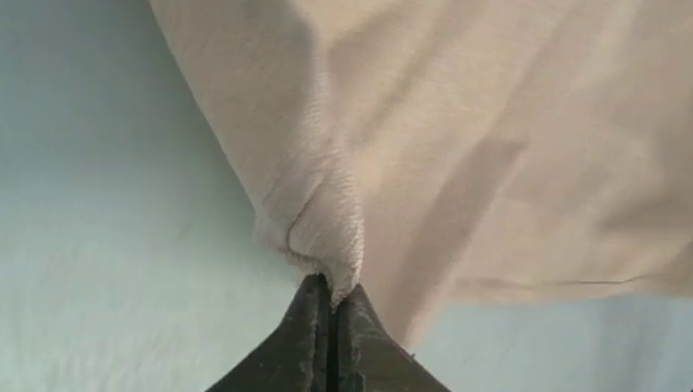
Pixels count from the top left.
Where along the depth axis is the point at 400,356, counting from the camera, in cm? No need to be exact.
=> Roughly 10 cm.
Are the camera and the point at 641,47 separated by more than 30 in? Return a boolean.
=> False
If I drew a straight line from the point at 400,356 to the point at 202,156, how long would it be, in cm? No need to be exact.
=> I'd say 11 cm.
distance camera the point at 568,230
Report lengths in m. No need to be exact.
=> About 0.35 m from the camera.
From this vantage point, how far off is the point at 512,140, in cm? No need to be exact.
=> The point at 512,140 sits about 30 cm away.
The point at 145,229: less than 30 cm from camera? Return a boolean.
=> True
